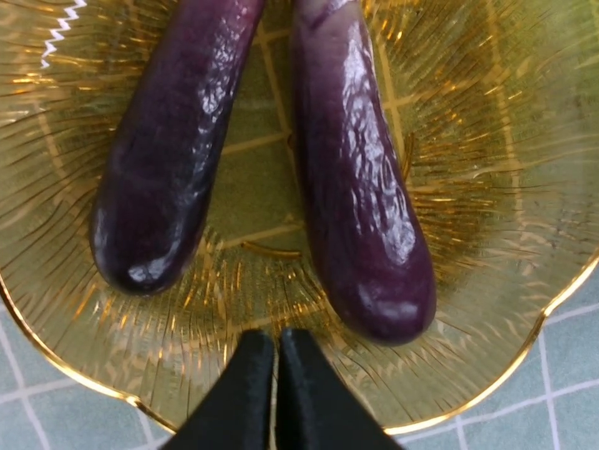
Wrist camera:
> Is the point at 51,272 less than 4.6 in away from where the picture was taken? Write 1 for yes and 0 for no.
0
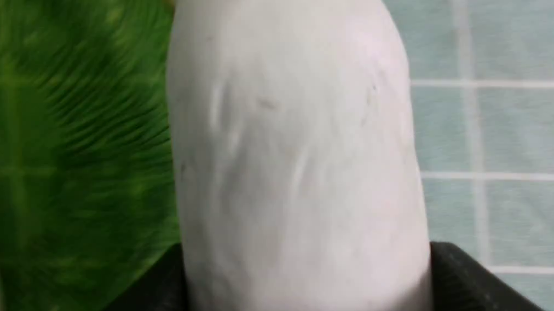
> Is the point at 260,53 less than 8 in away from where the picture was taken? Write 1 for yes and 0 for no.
1
